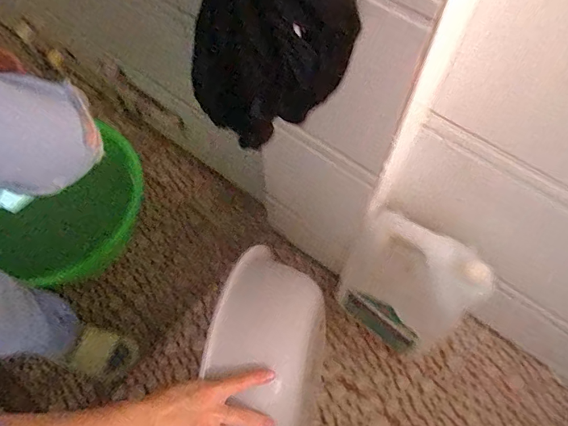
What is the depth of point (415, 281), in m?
0.825
